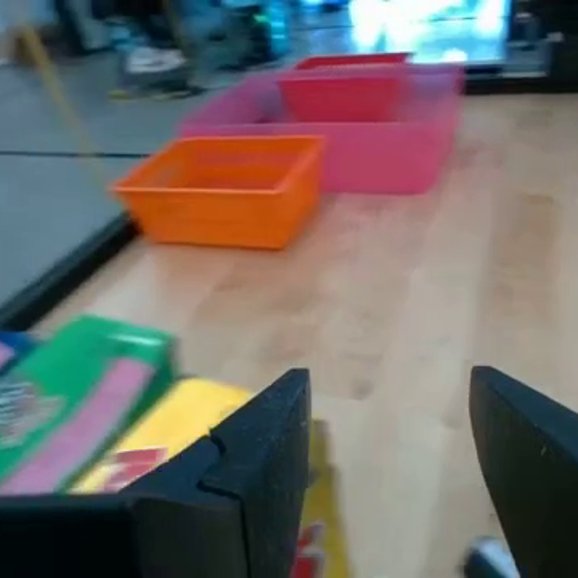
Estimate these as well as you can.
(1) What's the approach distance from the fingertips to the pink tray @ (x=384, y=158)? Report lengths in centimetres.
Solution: 36.7 cm
